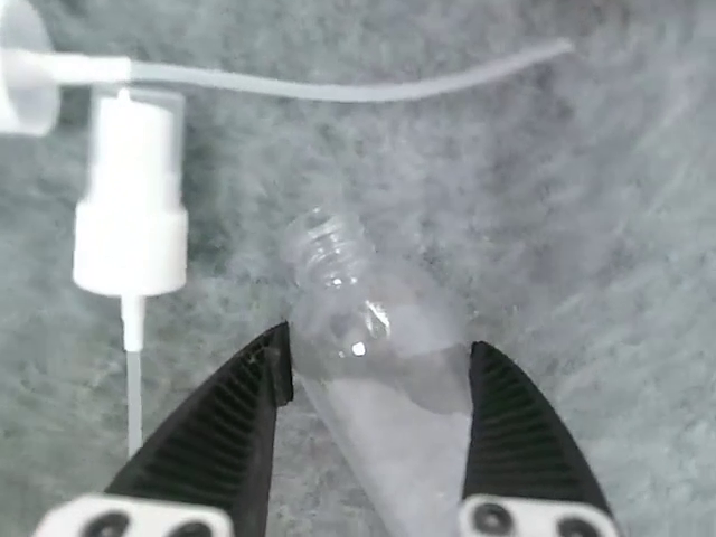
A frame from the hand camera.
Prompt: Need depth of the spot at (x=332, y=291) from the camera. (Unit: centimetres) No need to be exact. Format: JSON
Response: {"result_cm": 13}

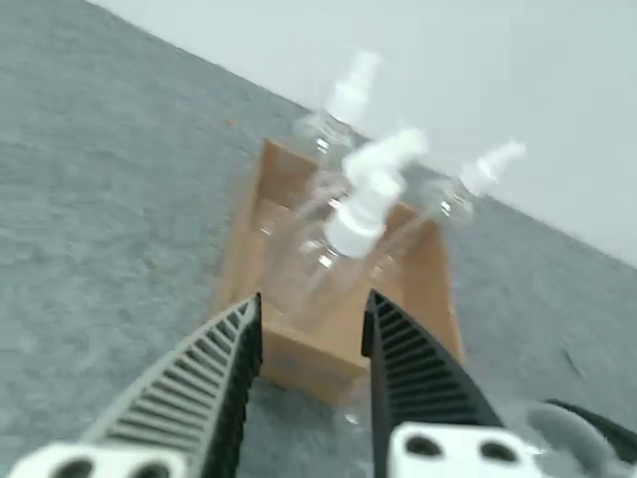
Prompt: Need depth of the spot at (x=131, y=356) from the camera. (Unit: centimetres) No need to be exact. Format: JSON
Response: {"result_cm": 23}

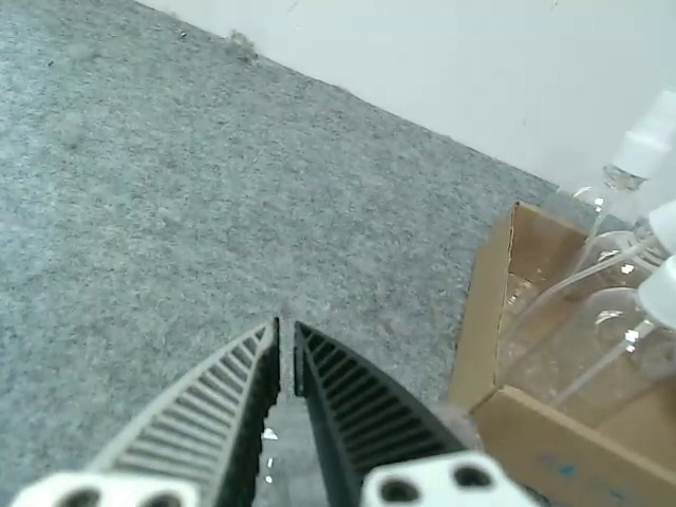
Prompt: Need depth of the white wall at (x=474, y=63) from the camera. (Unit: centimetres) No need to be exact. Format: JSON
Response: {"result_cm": 50}

